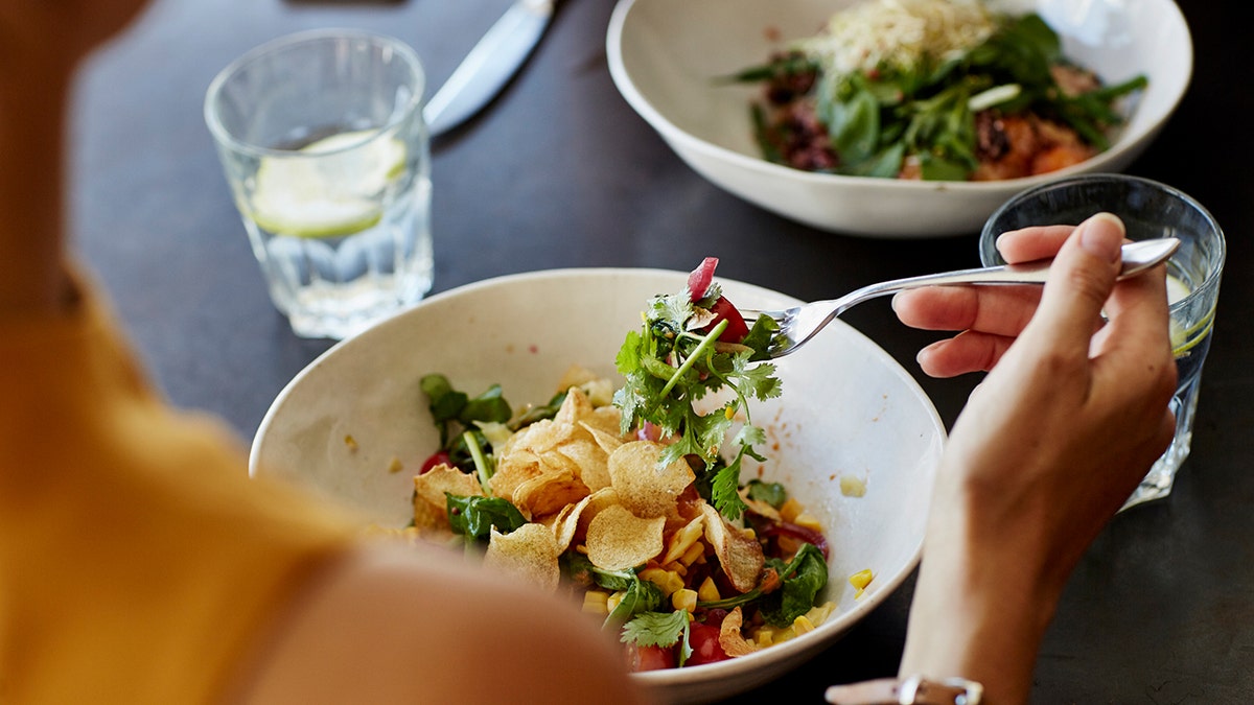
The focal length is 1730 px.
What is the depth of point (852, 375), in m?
0.58
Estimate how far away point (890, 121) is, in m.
0.77
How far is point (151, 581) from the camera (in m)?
0.32
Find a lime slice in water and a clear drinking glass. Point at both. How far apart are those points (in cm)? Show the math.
Lime slice in water: at (326, 186), depth ≈ 67.5 cm
Clear drinking glass: at (1183, 275), depth ≈ 58.0 cm
Offset in the image plane ≈ 30.6 cm
Depth offset = 67.5 - 58.0 = 9.5 cm
Straight-line distance = sqrt(offset in the image plane^2 + depth offset^2) = sqrt(30.6^2 + 9.5^2) = 32.0 cm
